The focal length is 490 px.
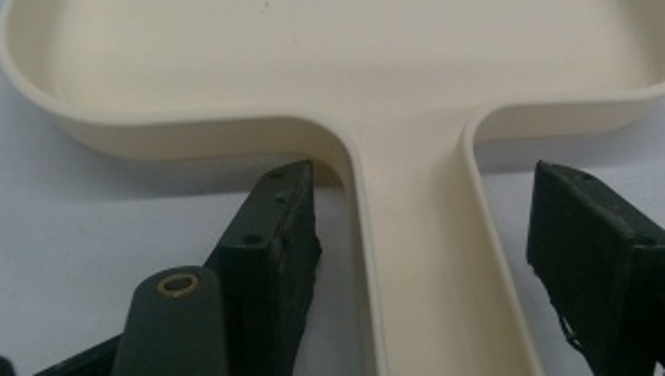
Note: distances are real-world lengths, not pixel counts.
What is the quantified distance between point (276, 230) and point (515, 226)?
0.063 metres

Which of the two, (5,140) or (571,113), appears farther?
(5,140)

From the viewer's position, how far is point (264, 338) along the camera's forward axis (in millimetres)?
69

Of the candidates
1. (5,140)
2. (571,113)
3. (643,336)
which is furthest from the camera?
(5,140)

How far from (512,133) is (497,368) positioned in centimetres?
5.3

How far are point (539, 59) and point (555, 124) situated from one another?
0.040 m

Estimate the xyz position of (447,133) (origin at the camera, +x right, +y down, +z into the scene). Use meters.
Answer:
(0.030, -0.014, 0.125)

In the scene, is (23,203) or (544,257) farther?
(23,203)

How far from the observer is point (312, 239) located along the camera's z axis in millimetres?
89

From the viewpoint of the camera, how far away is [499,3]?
5.89 inches

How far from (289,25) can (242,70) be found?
0.021 meters

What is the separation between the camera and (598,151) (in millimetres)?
120

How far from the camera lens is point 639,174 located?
12.1 cm

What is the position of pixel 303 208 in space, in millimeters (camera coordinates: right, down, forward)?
(-5, 4, 85)

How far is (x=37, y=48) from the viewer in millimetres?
127

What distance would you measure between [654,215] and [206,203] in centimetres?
11.0

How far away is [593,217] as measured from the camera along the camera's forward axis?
69mm

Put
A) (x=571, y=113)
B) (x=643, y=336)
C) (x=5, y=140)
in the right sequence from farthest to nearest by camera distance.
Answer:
(x=5, y=140) > (x=571, y=113) > (x=643, y=336)

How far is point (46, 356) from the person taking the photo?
100 millimetres

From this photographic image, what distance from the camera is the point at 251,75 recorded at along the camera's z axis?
5.28 inches

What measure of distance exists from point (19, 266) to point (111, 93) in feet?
0.155

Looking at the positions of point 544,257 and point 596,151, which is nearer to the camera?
point 544,257

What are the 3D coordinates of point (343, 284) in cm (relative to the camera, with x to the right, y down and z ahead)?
(0.3, 2.1, 10.5)
